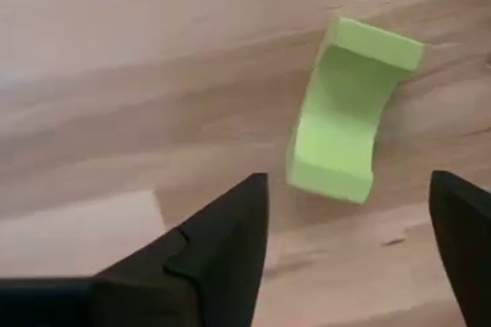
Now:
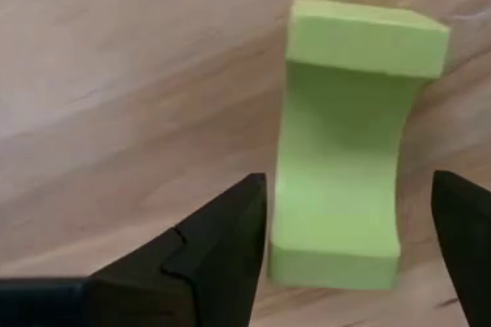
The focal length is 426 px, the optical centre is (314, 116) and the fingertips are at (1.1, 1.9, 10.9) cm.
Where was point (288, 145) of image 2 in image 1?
[313, 99]
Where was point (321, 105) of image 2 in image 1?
[340, 79]
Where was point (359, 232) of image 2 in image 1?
[348, 160]
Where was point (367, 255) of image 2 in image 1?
[352, 175]
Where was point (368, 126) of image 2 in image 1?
[365, 99]
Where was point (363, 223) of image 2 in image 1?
[351, 156]
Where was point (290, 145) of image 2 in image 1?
[314, 99]
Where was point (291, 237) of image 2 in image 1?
[305, 154]
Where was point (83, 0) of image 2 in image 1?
out of view
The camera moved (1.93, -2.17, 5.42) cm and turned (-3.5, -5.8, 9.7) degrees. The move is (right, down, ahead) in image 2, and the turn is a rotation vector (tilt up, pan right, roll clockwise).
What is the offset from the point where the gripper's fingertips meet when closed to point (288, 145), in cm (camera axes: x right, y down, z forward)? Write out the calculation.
In image 1: (313, 99)
Lens distortion: small
Corrected for the turn = (313, 99) rotated by (3.5, 5.8, -9.7) degrees = (351, 70)
Parallax in y = 70 - 145 = -75 px
Pixels from centre = 70 - 116 = -46 px
Depth = (focal length * move down - pixels from centre * move ahead) / parallax = (426 * (-2.17) - (-46) * 5.42) / (-75) = (-924.42 - (-249.32)) / (-75) = -675.1 / (-75) = 9.0 cm
Right of the camera = (x - centre x) * depth / focal length = (288 - 314) * 9.0 / 426 = -0.5 cm
Down from the camera = (y - centre y) * depth / focal length = (145 - 116) * 9.0 / 426 = 0.6 cm
From the fingertips = (right, down, depth) - fingertips = (-0.5, 0.6, 9.0) - (1.1, 1.9, 10.9) = (-1.6, -1.3, -1.9) cm
Between the fingers? no
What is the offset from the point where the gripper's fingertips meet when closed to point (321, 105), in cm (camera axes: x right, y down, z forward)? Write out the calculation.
In image 1: (340, 79)
Lens distortion: small
Corrected for the turn = (340, 79) rotated by (3.5, 5.8, -9.7) degrees = (375, 45)
Parallax in y = 45 - 105 = -60 px
Pixels from centre = 45 - 116 = -71 px
Depth = (focal length * move down - pixels from centre * move ahead) / parallax = (426 * (-2.17) - (-71) * 5.42) / (-60) = (-924.42 - (-384.82)) / (-60) = -539.6 / (-60) = 9.0 cm
Right of the camera = (x - centre x) * depth / focal length = (321 - 314) * 9.0 / 426 = 0.1 cm
Down from the camera = (y - centre y) * depth / focal length = (105 - 116) * 9.0 / 426 = -0.2 cm
From the fingertips = (right, down, depth) - fingertips = (0.1, -0.2, 9.0) - (1.1, 1.9, 10.9) = (-1.0, -2.1, -1.9) cm
Between the fingers? no
